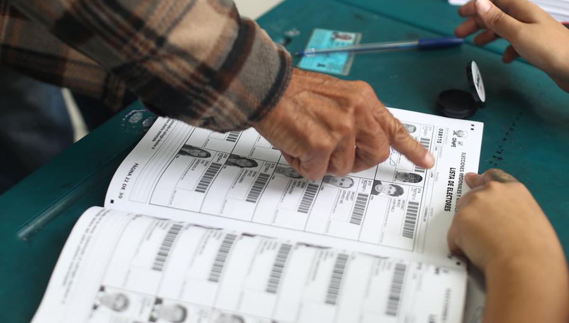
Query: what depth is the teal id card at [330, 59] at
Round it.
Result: 24 inches
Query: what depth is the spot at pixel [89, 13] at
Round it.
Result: 16 inches
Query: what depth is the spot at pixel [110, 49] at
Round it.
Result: 16 inches
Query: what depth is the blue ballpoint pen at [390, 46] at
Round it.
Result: 24 inches
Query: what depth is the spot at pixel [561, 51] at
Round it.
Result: 21 inches
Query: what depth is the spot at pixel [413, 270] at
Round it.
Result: 16 inches
